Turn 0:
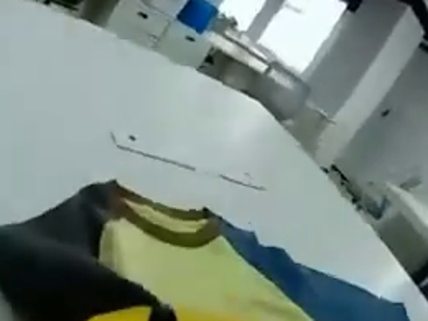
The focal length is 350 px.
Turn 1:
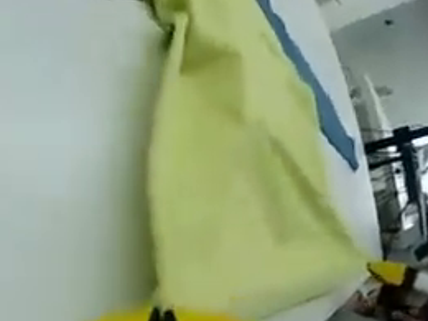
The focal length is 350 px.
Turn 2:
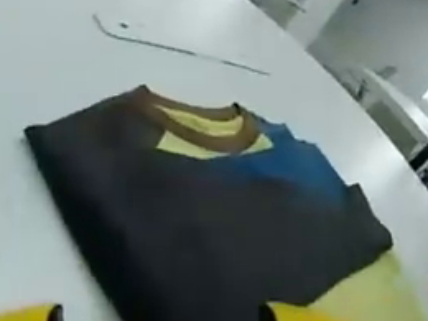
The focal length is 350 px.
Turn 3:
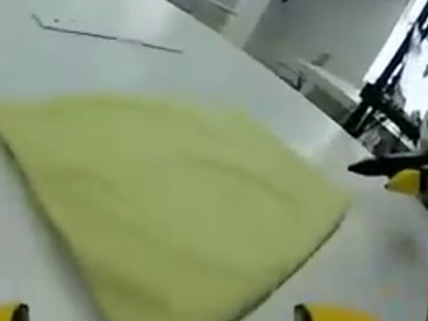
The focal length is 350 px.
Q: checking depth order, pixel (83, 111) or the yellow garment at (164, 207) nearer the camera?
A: the yellow garment at (164, 207)
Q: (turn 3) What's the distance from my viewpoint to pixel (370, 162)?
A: roughly 0.49 metres
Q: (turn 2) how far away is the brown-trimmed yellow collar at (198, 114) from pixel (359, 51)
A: roughly 5.10 metres
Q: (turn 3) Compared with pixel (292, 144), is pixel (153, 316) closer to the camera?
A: yes
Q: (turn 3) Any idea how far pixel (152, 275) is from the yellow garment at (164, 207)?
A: roughly 0.06 metres
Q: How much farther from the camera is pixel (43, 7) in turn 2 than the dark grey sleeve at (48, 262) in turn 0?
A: 0.14 metres
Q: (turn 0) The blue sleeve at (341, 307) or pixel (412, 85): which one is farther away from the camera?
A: pixel (412, 85)
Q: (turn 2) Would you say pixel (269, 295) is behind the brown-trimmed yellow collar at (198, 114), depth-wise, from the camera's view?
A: no
